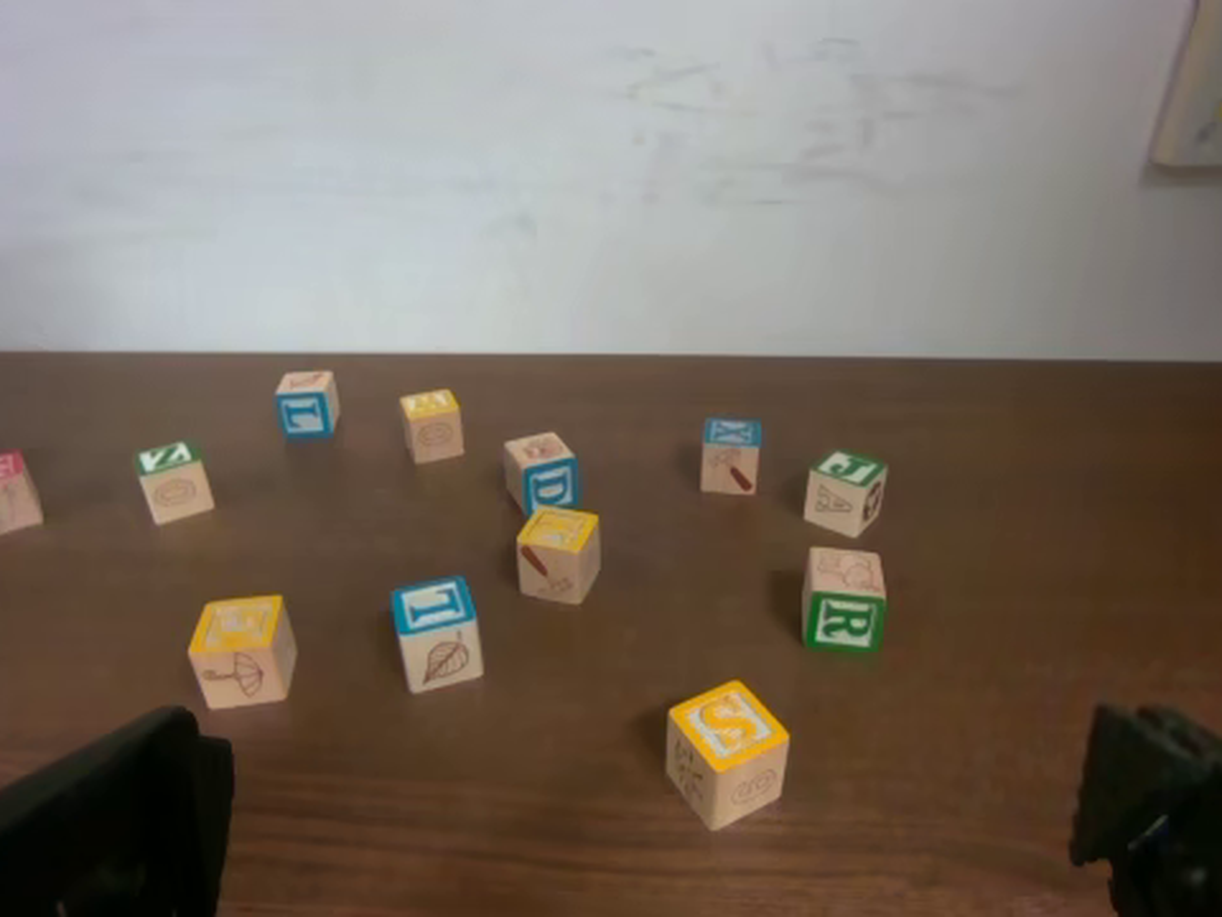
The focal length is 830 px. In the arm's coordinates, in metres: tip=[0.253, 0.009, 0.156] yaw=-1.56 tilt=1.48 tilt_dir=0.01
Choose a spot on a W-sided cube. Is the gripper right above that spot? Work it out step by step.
W-sided cube: pixel (849, 475)
Where the gripper would land: below the picture
Error right in the picture ≈ 0.112 m
Error up in the picture ≈ 0.287 m
Picture right, in the arm's axes = (cos(yaw), sin(yaw)) = (cos(-1.56), sin(-1.56)) = (0.011, -1.000)
Picture up, in the arm's axes = (-sin(yaw), cos(yaw)) = (1.000, 0.011)
Move = error right * picture right + error up * picture up = 0.112 * (0.011, -1.000) + 0.287 * (1.000, 0.011) = (0.288, -0.109) m
Target = tip + move = (0.253, 0.009) + (0.288, -0.109) = (0.541, -0.100) m
Distance to move = sqrt(0.288^2 + (-0.109)^2) = 0.308 m
Lined up (within 0.02 m)? 0.308 >= 0.02, so no
